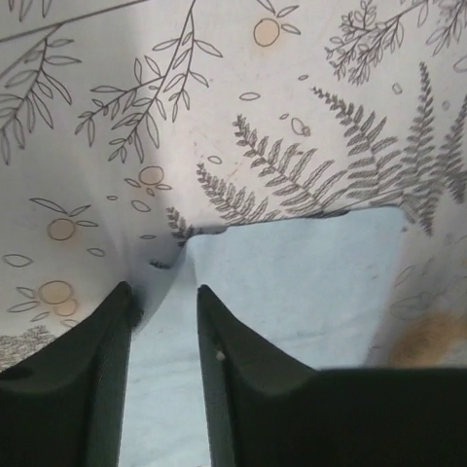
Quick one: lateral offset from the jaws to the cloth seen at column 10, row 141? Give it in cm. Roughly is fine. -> Around 4 centimetres left.
